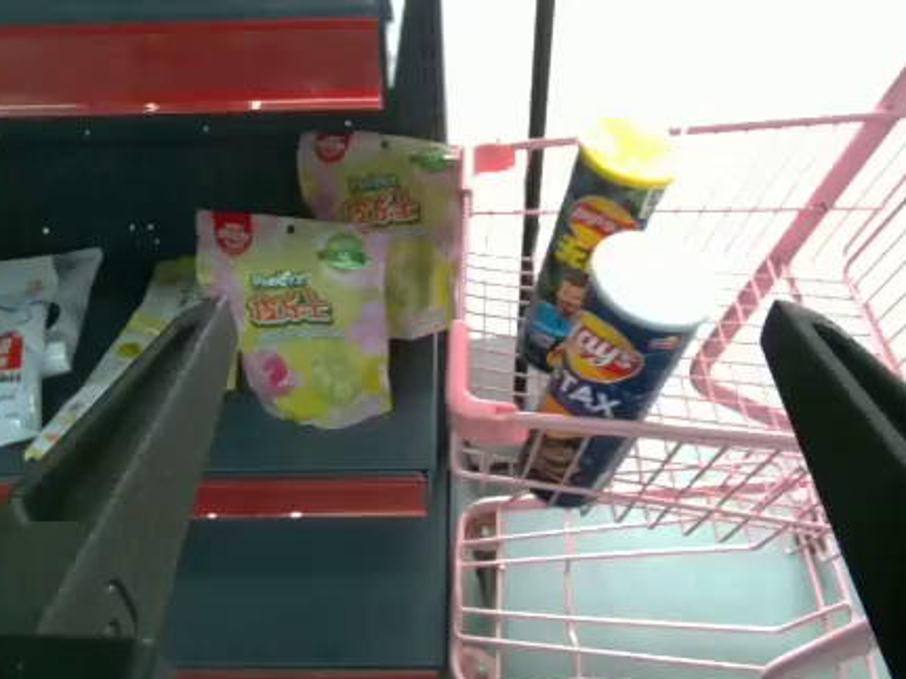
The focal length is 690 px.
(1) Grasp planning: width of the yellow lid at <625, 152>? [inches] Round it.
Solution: Maybe 2 inches.
